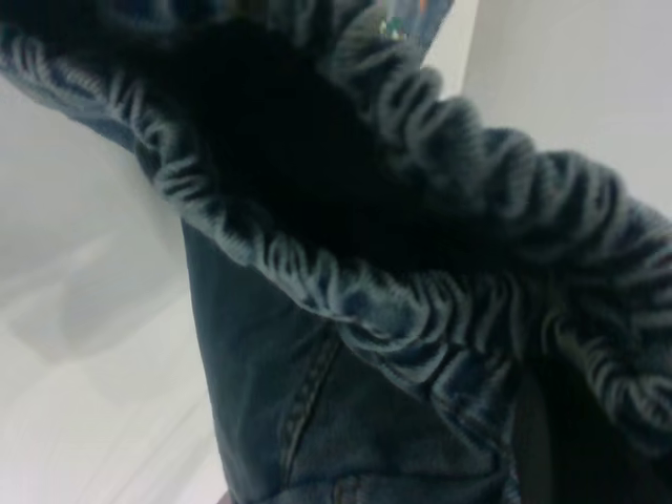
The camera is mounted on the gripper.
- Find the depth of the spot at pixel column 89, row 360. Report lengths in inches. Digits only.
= 13.2
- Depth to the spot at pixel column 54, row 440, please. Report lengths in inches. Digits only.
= 13.5
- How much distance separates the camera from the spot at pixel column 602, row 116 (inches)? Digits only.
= 26.3
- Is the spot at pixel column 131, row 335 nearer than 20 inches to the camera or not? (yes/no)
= Yes
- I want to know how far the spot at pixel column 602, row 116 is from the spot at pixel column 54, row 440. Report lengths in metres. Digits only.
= 0.584
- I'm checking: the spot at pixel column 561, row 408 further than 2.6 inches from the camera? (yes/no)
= Yes
